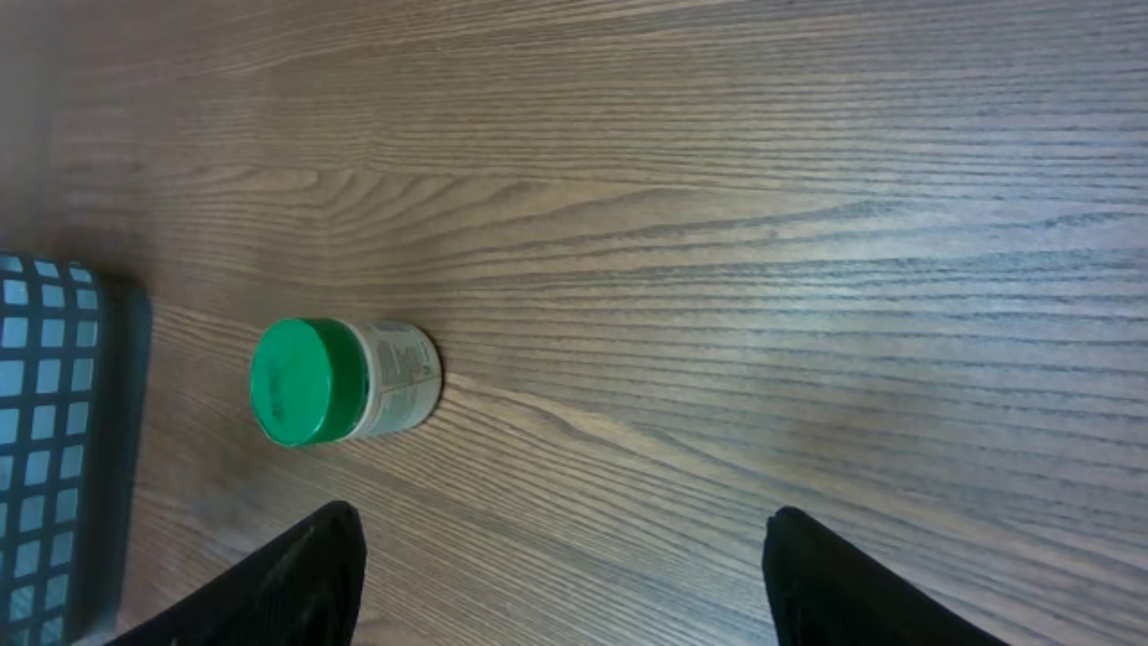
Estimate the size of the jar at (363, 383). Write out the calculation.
Actual size: about 10.0 cm
Opposite edges: (250, 383), (440, 383)
Size in the image = 440 - 250 = 190 px
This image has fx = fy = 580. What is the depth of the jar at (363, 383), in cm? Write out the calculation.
Depth = focal length * actual size / size in the image = 580 * 10.0 / 190 = 30.5 cm
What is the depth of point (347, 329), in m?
0.301
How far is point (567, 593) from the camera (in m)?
0.310
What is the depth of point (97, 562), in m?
0.502
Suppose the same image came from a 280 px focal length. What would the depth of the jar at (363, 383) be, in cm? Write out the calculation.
Depth = focal length * actual size / size in the image = 280 * 10.0 / 190 = 14.7 cm
